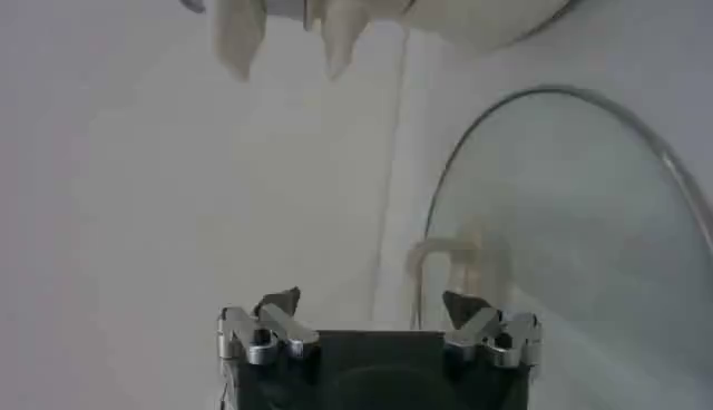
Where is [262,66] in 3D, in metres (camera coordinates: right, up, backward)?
(-0.126, 0.191, -0.503)

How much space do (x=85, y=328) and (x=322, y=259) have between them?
1.238 feet

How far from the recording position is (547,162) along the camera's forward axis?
0.715ft

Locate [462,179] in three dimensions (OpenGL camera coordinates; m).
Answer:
(0.096, 0.023, -0.325)

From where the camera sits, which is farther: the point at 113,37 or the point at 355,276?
the point at 355,276

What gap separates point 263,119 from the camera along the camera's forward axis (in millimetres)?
522

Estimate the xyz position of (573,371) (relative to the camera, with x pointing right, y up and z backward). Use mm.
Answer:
(119, -90, -198)

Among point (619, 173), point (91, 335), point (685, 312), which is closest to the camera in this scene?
point (685, 312)

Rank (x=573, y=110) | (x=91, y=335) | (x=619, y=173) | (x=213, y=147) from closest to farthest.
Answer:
(x=619, y=173)
(x=573, y=110)
(x=213, y=147)
(x=91, y=335)

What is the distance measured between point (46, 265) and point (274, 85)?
16.50 inches

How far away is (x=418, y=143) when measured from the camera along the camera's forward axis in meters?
0.45

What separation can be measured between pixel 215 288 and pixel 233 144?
22.8 cm

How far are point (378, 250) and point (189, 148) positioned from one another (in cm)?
32.3

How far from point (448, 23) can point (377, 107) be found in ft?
1.06

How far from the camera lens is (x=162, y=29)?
1.546 ft

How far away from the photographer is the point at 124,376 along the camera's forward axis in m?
0.59

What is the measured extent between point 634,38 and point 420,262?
0.952ft

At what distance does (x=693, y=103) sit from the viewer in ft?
0.45

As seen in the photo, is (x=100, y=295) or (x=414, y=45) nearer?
(x=414, y=45)

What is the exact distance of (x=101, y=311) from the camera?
557 millimetres

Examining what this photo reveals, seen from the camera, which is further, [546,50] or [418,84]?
[418,84]

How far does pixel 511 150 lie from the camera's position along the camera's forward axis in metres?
0.25

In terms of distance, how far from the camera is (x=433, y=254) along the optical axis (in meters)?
0.37
